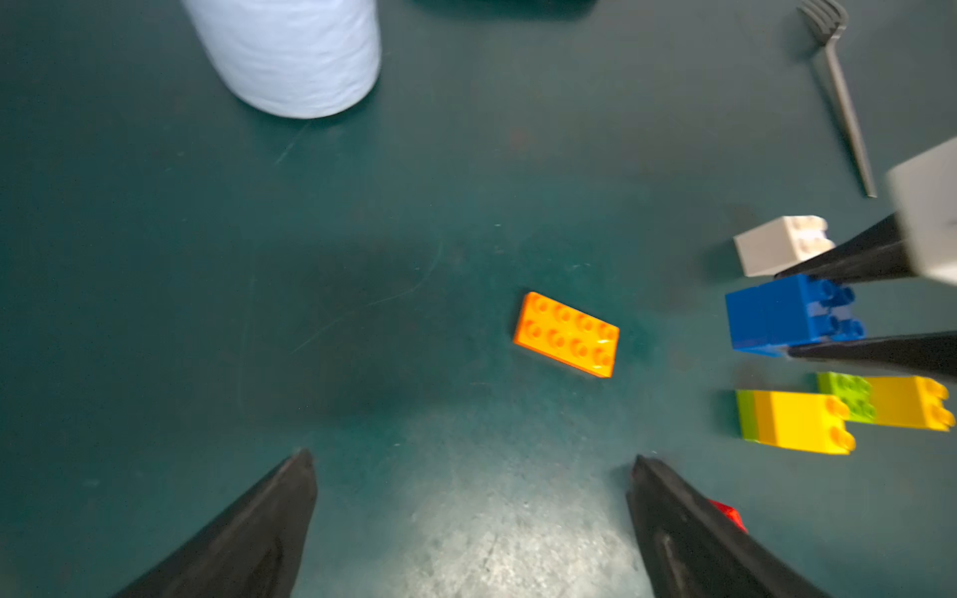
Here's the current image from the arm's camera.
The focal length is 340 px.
**Would rotating the camera to the left push the green brick seen at column 745, row 397 further from the centre of view?
(1) no
(2) yes**
(2) yes

**When the green brick seen at column 745, row 397 is dragged toward the photo's centre, which side of it trails, right or left?
(1) left
(2) right**
(2) right

